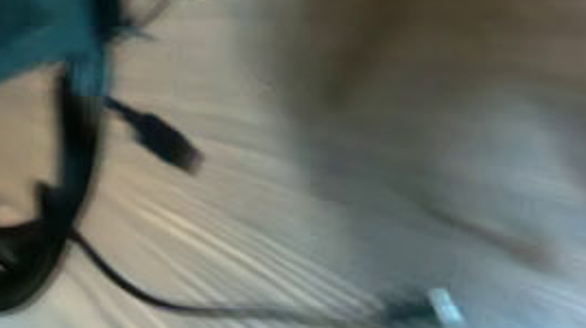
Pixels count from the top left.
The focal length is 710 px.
I need the actual distance from the spot at pixel <381, 158> to the spot at pixel <458, 143>, not the on-screen one. Answer in mm.
=> Approx. 36 millimetres.
Camera-wise, the spot at pixel <136, 42> or the spot at pixel <381, 158>, which is closer?
=> The spot at pixel <381, 158>.
Find the depth of the spot at pixel <71, 261>. Answer in mm.
=> Approx. 547 millimetres.
